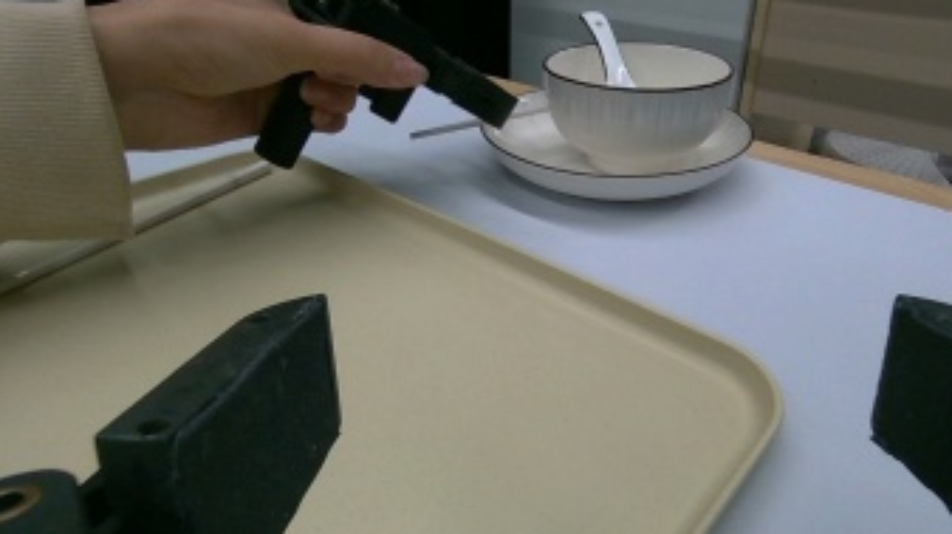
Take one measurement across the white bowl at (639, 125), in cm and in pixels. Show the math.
Actual size ≈ 10.3 cm
Edge pixels: (549, 107), (727, 107)
Size in pixels = 727 − 549 = 178 px
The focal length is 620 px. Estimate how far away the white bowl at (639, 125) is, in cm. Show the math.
Depth = focal length × actual size / size in pixels = 620 × 10.3 / 178 = 35.9 cm
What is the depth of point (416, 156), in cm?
43.6
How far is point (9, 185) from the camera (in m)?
0.256
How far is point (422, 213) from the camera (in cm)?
33.1
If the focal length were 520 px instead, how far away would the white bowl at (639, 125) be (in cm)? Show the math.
Depth = focal length × actual size / size in pixels = 520 × 10.3 / 178 = 30.1 cm
